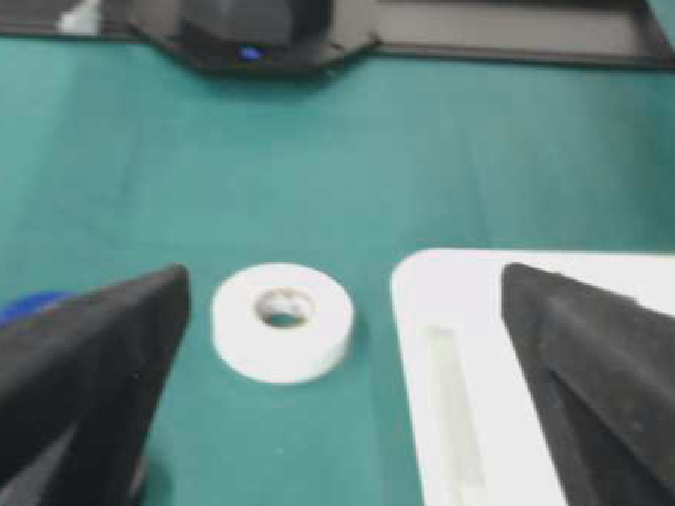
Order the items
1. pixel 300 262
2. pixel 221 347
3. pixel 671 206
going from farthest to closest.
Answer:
pixel 671 206, pixel 300 262, pixel 221 347

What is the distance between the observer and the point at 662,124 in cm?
75.9

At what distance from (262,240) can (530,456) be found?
21.6cm

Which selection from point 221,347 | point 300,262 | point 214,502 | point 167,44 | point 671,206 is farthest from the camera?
point 167,44

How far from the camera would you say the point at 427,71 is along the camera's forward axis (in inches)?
31.14

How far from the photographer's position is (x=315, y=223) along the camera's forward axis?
2.052ft

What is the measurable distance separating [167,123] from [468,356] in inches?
11.52

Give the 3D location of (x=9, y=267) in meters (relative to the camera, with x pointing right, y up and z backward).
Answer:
(-0.188, -0.008, -0.570)

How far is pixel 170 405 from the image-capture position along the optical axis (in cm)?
49.7

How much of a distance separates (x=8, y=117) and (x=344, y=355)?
0.317 meters

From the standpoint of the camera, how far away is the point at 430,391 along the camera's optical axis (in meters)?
0.468

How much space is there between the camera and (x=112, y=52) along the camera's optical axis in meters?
0.775

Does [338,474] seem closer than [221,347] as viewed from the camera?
Yes

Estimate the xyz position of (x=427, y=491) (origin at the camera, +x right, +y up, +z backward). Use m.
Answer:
(0.038, -0.102, -0.418)

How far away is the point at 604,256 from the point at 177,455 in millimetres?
259

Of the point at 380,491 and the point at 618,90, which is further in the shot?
the point at 618,90

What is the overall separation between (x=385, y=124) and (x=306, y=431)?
30.0 centimetres

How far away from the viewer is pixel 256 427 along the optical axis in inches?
19.32

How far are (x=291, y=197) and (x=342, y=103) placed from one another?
129mm

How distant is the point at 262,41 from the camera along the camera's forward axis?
29.99 inches

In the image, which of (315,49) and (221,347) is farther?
(315,49)

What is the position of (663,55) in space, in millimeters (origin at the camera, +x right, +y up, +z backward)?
(279, 169, -832)

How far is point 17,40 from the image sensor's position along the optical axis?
77.8 centimetres
